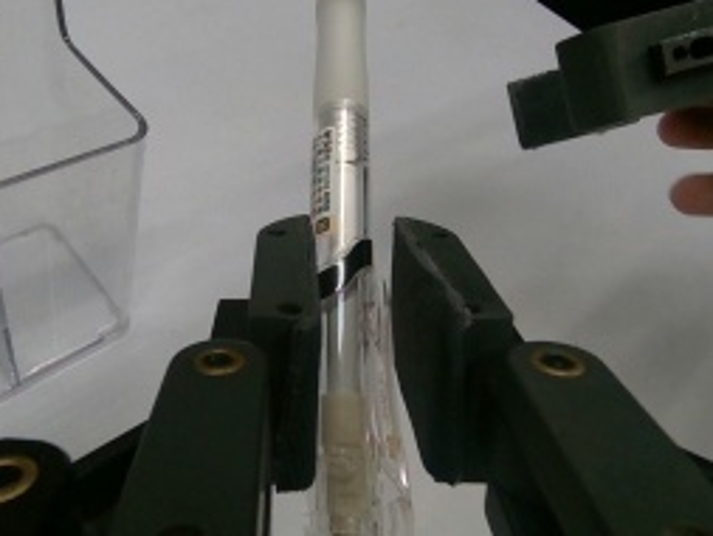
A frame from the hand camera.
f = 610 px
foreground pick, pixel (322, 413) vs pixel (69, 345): pixel (322, 413)
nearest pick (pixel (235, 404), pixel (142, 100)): pixel (235, 404)
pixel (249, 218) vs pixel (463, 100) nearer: pixel (249, 218)
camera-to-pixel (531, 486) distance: 69 millimetres
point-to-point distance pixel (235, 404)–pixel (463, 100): 341 millimetres
